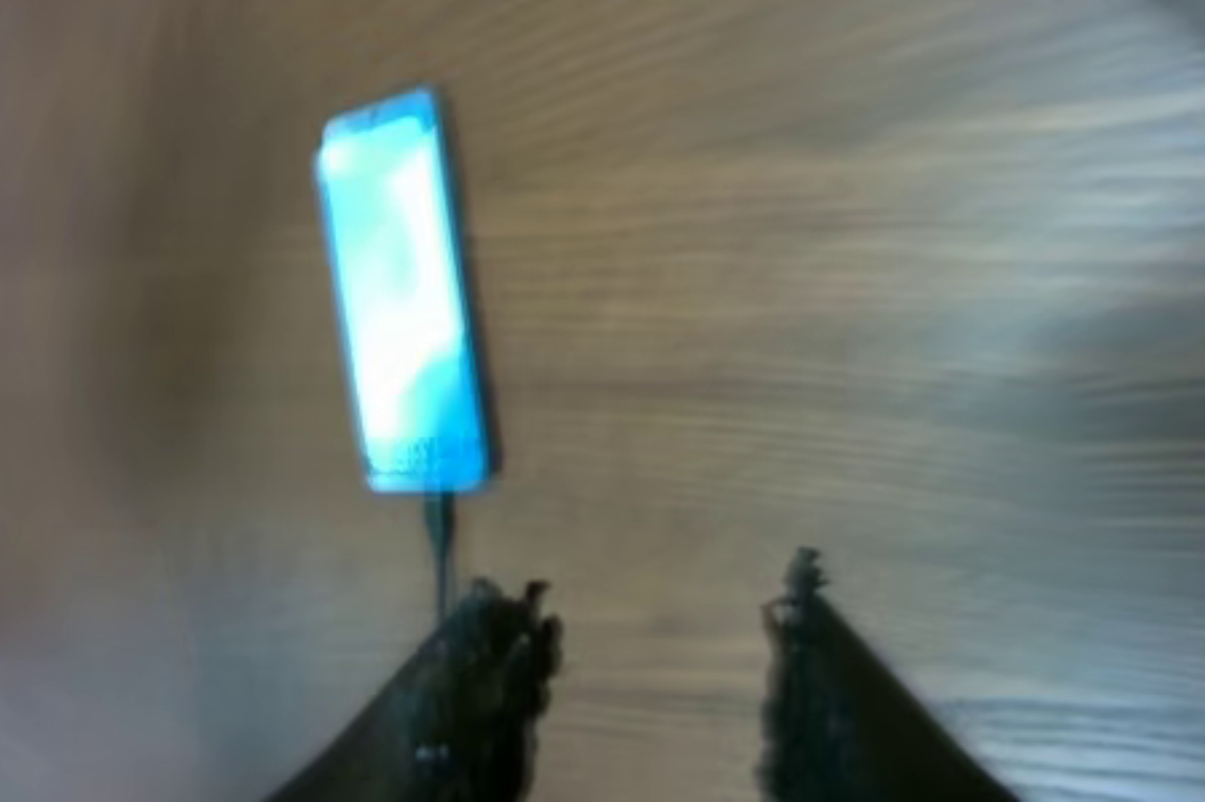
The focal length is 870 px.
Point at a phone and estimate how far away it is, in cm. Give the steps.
Location: (385, 170)
Endpoints: (372, 104), (433, 491)
Span in the image = √((433 − 372)² + (491 − 104)²) = 392 px
Real span ≈ 16.5 cm
Depth = focal length × real span / span in the image = 870 × 16.5 / 392 = 36.6 cm
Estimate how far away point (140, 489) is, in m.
0.504
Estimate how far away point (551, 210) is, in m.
0.327
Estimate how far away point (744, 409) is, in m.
0.293
